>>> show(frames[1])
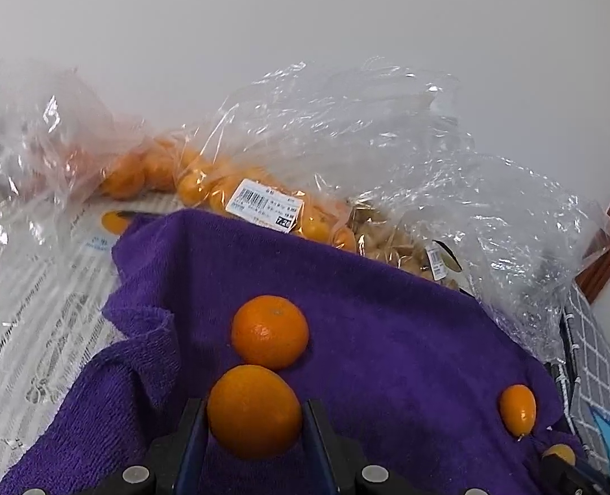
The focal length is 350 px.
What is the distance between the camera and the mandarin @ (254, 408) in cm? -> 10.0
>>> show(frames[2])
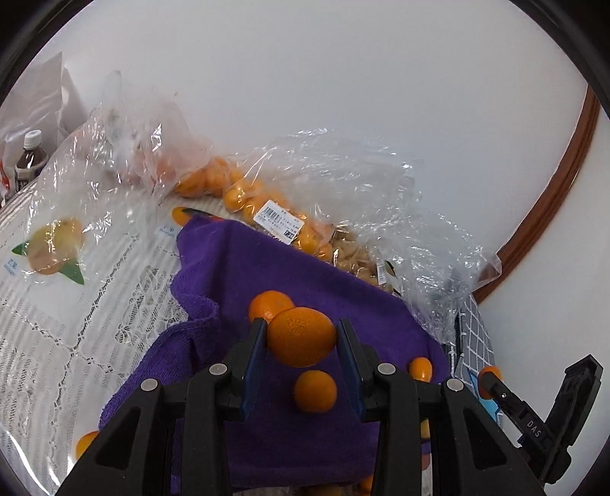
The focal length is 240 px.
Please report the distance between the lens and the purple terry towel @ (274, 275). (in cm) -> 23.6
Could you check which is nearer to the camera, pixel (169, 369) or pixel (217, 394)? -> pixel (217, 394)
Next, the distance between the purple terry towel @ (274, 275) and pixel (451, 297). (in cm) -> 30.2
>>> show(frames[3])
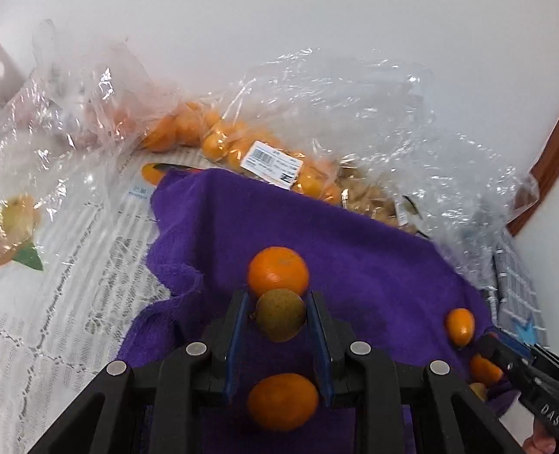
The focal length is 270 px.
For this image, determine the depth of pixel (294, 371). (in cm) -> 14.4
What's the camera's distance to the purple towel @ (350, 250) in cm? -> 25.2
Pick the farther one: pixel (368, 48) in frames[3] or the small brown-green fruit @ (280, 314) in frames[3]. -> pixel (368, 48) in frames[3]
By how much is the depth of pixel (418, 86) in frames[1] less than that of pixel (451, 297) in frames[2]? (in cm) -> 7.4
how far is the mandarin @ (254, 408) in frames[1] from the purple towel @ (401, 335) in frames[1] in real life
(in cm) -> 17.6
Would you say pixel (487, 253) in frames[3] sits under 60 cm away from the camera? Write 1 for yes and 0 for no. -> 1
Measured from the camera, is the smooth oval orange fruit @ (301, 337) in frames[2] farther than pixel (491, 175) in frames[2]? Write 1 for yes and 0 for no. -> 0
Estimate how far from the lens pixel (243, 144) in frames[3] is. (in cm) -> 27.7
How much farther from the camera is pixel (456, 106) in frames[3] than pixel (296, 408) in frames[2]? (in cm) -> 20.0
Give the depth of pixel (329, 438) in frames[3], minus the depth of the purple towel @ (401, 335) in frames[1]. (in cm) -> -13.4
